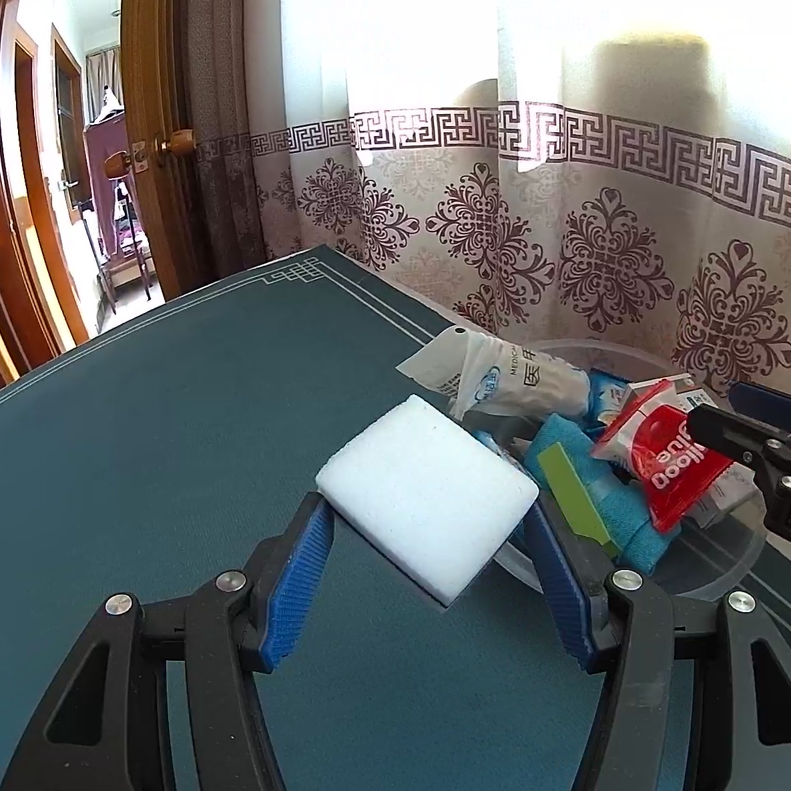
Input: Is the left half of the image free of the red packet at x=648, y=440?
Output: Yes
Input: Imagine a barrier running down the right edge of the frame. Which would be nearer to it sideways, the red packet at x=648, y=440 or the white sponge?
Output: The red packet
